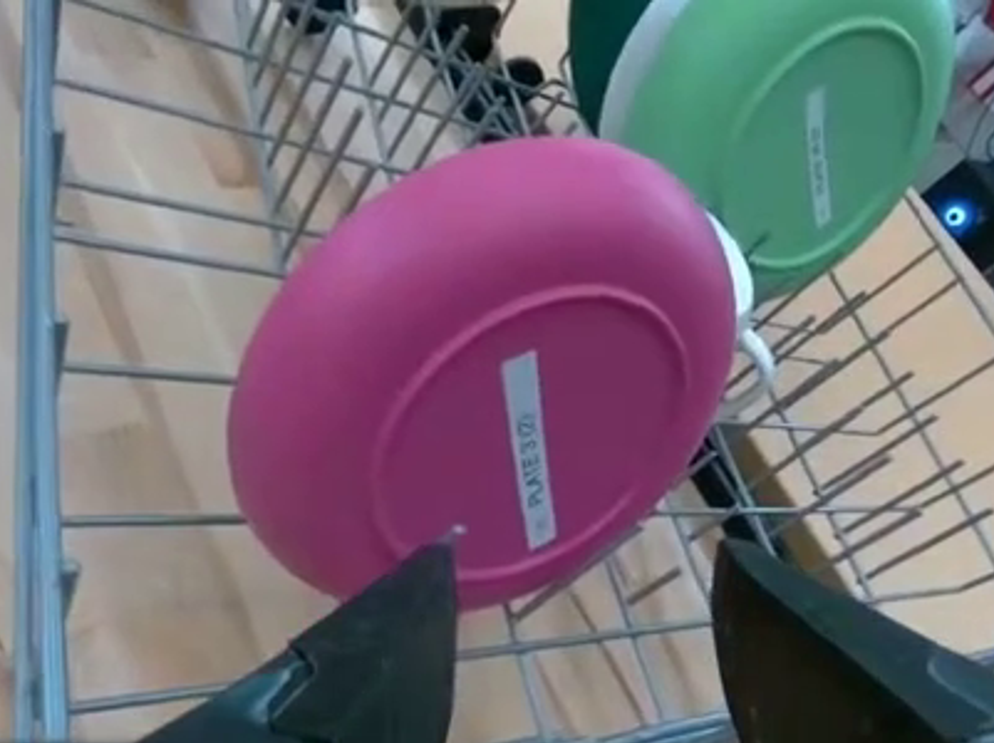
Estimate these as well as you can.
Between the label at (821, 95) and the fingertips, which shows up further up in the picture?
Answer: the label at (821, 95)
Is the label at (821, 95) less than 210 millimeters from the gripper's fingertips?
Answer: no
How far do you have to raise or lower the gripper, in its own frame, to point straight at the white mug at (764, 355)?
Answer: 0.05 meters down
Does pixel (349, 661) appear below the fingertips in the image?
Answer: yes
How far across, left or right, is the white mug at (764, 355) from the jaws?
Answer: 0.12 meters right
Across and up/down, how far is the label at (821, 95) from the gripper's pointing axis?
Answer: 0.16 meters right and 0.08 meters up
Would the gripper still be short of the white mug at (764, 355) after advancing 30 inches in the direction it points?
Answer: no
